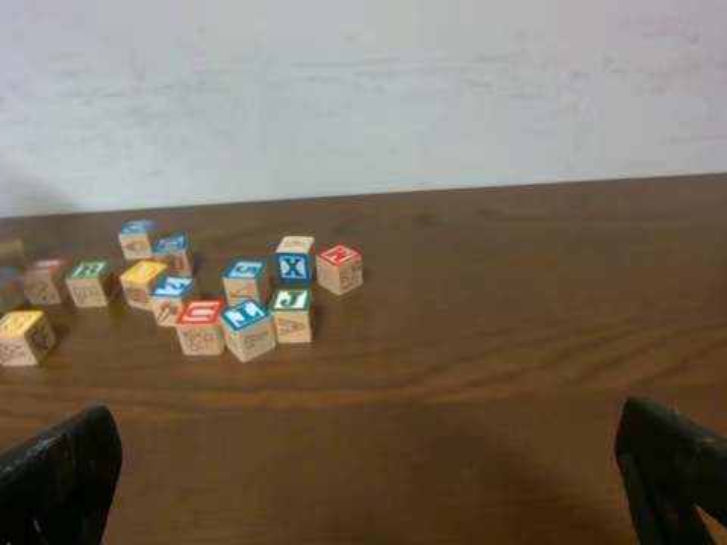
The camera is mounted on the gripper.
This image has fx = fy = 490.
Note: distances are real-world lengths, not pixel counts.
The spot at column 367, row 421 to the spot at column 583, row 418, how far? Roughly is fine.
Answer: approx. 0.13 meters
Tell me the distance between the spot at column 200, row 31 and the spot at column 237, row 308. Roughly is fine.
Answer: approx. 0.33 meters
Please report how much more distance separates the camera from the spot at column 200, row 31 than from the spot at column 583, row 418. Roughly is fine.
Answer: approx. 0.21 meters
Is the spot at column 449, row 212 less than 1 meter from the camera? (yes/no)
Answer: yes
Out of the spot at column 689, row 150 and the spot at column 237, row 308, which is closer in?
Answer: the spot at column 237, row 308
